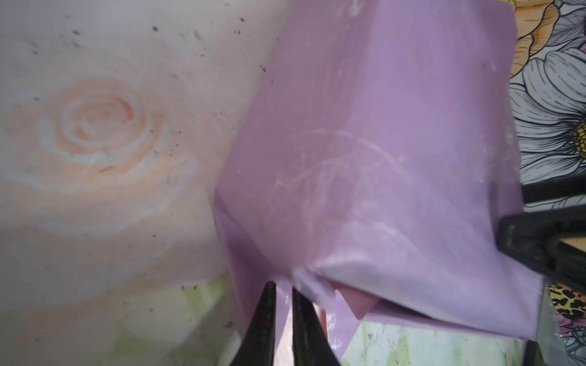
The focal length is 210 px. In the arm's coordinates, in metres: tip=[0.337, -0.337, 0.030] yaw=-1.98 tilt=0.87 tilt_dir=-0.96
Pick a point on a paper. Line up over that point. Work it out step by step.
Paper: pixel (380, 159)
Spot straight below the gripper: (284, 295)
Error right in the image ≈ -0.003 m
Error up in the image ≈ 0.045 m
Image right, in the arm's axes = (cos(yaw), sin(yaw)) = (cos(-1.98), sin(-1.98)) = (-0.398, -0.917)
Image up, in the arm's axes = (-sin(yaw), cos(yaw)) = (0.917, -0.398)
Move = error right × image right + error up × image up = -0.003 × (-0.398, -0.917) + 0.045 × (0.917, -0.398) = (0.042, -0.015) m
Goal = tip + move = (0.337, -0.337) + (0.042, -0.015) = (0.379, -0.352) m
Distance to move = √(0.042² + (-0.015)²) = 0.045 m
Already lined up (within 0.02 m)? 0.045 ≥ 0.02, so no
